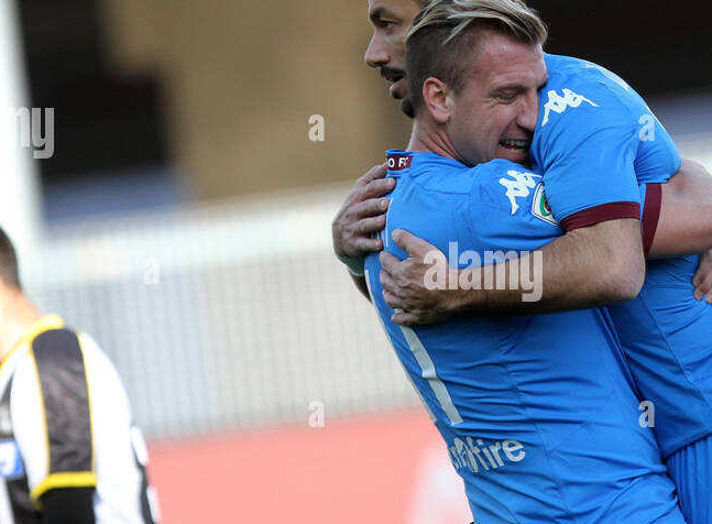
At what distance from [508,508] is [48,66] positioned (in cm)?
3140

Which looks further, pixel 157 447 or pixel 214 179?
pixel 214 179

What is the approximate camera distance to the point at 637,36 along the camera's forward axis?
1458 inches

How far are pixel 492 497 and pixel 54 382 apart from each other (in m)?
2.35

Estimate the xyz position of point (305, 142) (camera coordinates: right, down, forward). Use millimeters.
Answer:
(-402, -949, 26151)

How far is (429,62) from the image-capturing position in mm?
5647

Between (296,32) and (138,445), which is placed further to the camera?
(296,32)

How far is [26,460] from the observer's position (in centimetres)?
796

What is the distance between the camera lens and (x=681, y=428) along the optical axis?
603 centimetres

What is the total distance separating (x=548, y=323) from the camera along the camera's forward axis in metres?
5.71

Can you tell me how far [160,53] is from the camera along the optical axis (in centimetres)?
2709

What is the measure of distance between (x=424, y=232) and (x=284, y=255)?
14948 millimetres

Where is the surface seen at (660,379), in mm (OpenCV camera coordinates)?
(563, 216, 6046)

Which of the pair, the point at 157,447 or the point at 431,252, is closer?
the point at 431,252

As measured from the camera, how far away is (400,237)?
18.6 ft

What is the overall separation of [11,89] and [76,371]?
516 inches

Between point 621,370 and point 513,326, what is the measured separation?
0.36m

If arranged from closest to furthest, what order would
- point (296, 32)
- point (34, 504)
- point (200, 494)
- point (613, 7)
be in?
point (34, 504), point (200, 494), point (296, 32), point (613, 7)

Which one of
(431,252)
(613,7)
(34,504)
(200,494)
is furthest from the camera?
(613,7)

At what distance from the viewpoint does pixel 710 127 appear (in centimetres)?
3650

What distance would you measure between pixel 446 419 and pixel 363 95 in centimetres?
2085

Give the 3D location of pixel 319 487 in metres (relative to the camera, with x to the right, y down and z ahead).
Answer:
(-0.20, 1.24, 18.03)

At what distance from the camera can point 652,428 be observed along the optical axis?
20.0ft
